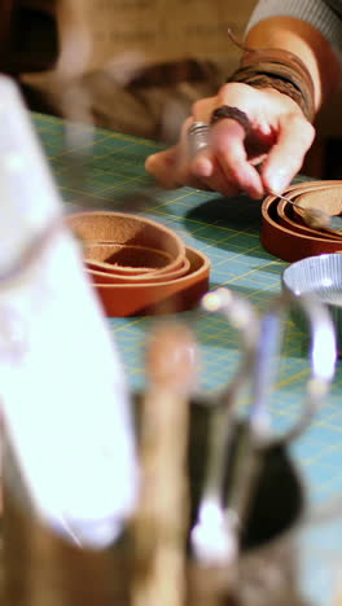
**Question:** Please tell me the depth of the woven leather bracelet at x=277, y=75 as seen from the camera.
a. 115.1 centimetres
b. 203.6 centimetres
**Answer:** a

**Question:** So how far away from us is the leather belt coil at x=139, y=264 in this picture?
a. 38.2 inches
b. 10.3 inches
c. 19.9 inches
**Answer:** a

